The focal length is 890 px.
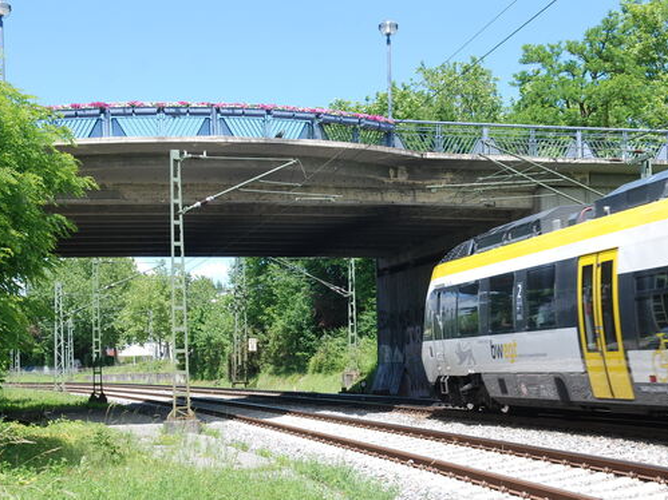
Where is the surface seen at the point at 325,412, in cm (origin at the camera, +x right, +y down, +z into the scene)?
(-22, 437, 2394)

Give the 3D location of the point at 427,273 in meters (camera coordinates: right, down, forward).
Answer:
(3.34, 0.83, 31.67)

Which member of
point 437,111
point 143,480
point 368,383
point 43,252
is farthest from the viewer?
point 437,111

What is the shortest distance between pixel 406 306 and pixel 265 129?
43.6 ft

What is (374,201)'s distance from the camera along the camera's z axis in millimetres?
24755

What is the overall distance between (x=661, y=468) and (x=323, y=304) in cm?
4536

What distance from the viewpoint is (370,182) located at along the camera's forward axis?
2472 centimetres

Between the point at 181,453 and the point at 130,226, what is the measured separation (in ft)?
52.3

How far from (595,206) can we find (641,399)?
3281mm

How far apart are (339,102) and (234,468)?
5245 centimetres

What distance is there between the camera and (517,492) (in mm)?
9338

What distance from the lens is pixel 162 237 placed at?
103 ft

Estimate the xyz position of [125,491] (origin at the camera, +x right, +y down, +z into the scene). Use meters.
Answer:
(-2.09, 2.42, 8.95)

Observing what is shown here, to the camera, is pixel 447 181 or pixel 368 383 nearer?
pixel 447 181

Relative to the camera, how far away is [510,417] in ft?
59.4

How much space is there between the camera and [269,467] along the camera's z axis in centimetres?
1139

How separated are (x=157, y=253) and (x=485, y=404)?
67.2 feet

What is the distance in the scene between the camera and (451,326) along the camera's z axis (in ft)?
61.5

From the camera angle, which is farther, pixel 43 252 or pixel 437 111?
pixel 437 111

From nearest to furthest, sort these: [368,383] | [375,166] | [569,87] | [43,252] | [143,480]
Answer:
1. [143,480]
2. [43,252]
3. [375,166]
4. [368,383]
5. [569,87]

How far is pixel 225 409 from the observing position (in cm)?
2829

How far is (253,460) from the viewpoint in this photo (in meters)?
13.1
